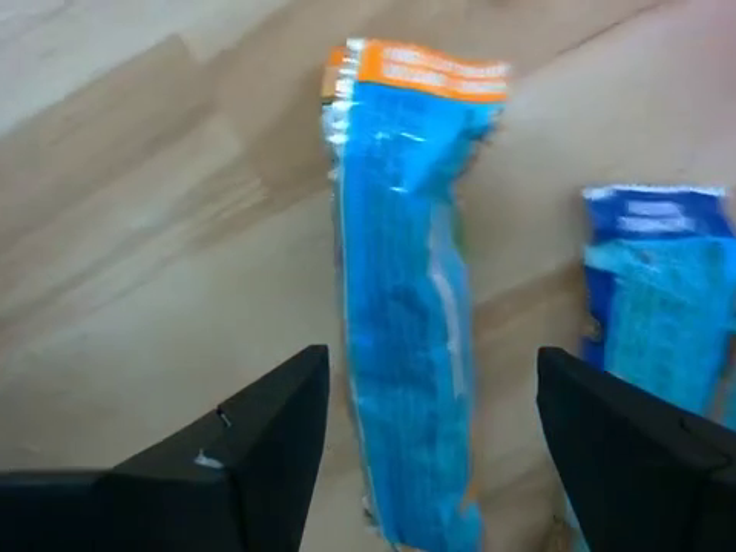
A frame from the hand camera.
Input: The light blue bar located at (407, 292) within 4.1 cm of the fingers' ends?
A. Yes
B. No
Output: A
